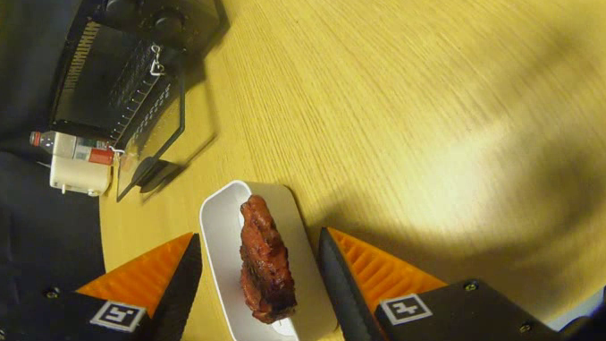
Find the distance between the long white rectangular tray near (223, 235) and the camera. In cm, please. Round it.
21 cm from the camera.

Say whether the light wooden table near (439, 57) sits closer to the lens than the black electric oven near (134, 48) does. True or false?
True

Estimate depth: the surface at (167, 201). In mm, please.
Looks like 357 mm.

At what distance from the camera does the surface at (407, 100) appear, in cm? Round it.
Its depth is about 16 cm.

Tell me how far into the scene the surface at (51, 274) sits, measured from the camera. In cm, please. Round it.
The depth is 78 cm.

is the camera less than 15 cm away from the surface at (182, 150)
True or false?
False

